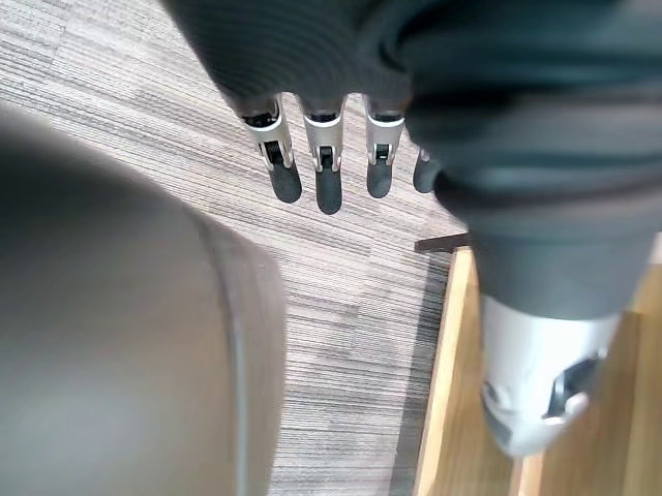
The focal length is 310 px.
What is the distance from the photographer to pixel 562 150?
1.86 inches

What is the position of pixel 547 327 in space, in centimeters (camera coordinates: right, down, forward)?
(4.0, 1.4, 6.0)

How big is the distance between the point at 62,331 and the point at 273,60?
8.0 centimetres

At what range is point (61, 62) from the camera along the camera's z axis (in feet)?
1.398

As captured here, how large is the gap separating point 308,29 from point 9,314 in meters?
0.088

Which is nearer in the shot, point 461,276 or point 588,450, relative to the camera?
point 588,450

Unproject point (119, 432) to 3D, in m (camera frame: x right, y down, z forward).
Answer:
(-0.055, 0.044, 0.078)

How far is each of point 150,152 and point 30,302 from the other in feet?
1.560

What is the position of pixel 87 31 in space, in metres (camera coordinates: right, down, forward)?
(-0.359, -0.319, 0.440)

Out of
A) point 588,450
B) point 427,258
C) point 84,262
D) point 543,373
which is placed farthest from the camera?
point 427,258

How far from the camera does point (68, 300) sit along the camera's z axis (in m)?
0.080

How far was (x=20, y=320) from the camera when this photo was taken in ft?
0.227

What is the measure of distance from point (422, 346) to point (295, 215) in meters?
0.370

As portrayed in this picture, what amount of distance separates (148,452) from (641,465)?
0.506 m

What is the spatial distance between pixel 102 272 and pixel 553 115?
0.381 feet

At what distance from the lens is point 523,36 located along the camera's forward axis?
42 mm

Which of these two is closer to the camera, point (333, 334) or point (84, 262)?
point (84, 262)

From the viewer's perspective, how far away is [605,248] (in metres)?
0.051

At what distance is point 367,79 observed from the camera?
0.236 ft

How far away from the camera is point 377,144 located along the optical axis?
14.5 centimetres

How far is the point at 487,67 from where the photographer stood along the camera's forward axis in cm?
4.7

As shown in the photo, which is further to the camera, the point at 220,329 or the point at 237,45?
the point at 220,329

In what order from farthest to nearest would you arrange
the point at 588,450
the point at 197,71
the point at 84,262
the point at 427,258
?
the point at 427,258 → the point at 197,71 → the point at 588,450 → the point at 84,262
